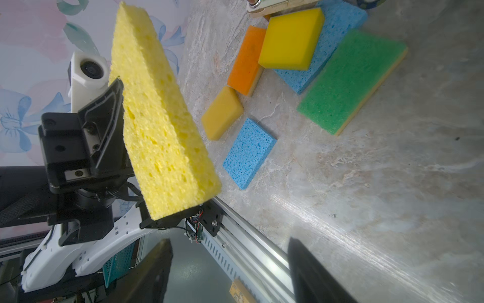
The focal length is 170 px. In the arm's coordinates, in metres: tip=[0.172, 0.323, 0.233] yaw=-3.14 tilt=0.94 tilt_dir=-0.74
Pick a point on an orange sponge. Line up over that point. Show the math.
Orange sponge: at (247, 60)
Where the gripper would land: (333, 200)
Error right in the image ≈ -0.131 m
Error up in the image ≈ 0.251 m
Image right, in the arm's axes = (cos(yaw), sin(yaw)) = (cos(-3.14), sin(-3.14)) = (-1.000, -0.002)
Image up, in the arm's axes = (-sin(yaw), cos(yaw)) = (0.002, -1.000)
Move = error right · image right + error up · image up = -0.131 · (-1.000, -0.002) + 0.251 · (0.002, -1.000) = (0.132, -0.251) m
Target = tip + move = (0.172, 0.323) + (0.132, -0.251) = (0.304, 0.072) m
Distance to move = √(0.132² + (-0.251)²) = 0.284 m
Already lined up (within 0.02 m)? 0.284 ≥ 0.02, so no
